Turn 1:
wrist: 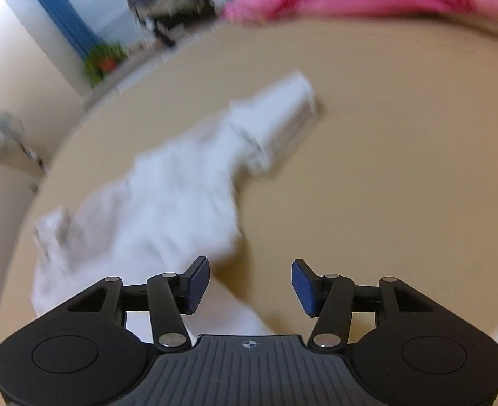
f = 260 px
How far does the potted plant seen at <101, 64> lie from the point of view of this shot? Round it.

1.81 m

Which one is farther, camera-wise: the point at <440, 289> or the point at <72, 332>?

the point at <440, 289>

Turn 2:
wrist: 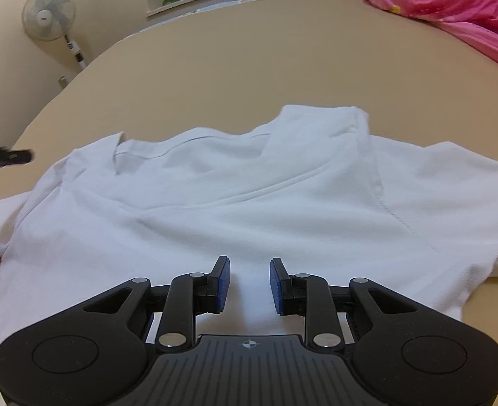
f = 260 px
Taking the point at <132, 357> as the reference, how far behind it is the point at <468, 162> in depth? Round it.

0.14 m

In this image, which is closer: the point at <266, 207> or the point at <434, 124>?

the point at <266, 207>

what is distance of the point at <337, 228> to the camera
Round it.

0.16 m

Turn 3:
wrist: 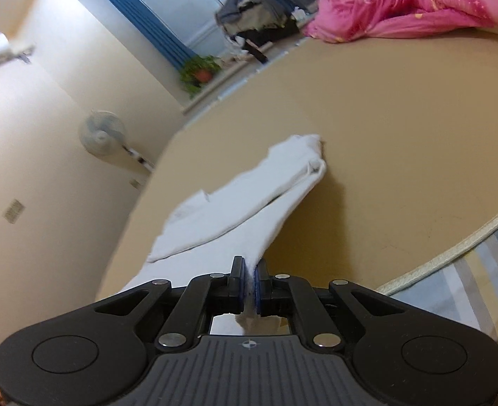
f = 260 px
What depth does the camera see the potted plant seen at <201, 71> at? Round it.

2.34 m

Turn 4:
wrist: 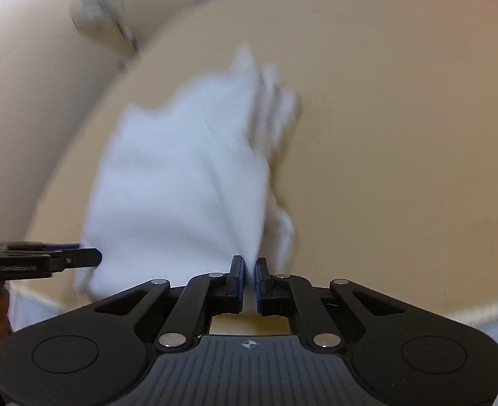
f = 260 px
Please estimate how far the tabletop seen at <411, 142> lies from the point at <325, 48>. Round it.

0.22 m

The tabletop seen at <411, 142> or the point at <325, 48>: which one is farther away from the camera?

the point at <325, 48>

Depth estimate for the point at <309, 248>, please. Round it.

0.17 m

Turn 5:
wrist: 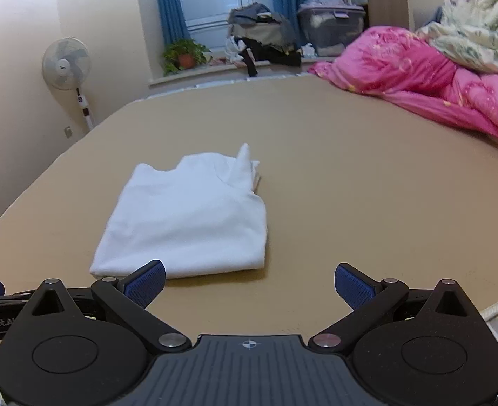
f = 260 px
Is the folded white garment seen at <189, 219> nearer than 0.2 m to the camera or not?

no

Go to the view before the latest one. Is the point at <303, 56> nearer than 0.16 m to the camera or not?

no

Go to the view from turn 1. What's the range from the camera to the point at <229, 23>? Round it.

1.12 m

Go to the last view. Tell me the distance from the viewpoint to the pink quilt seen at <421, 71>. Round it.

0.76 m

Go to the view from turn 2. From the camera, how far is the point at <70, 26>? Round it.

1.20 m

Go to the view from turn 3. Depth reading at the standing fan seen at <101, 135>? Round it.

1.99 m

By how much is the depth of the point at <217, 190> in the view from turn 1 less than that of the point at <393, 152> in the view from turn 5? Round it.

0.24 m

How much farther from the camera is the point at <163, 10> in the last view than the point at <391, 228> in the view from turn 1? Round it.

1.81 m

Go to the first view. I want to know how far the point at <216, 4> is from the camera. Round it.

1.54 m

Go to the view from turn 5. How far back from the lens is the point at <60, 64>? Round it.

1.41 m

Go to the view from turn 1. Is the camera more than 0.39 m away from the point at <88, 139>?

yes

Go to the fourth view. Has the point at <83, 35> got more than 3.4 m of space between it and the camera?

no

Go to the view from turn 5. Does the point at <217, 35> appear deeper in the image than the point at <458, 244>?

yes

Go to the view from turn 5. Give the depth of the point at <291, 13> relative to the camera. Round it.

2.09 m

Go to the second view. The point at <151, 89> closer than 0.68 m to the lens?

yes

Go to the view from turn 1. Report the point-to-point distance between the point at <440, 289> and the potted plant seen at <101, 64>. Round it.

2.55 m

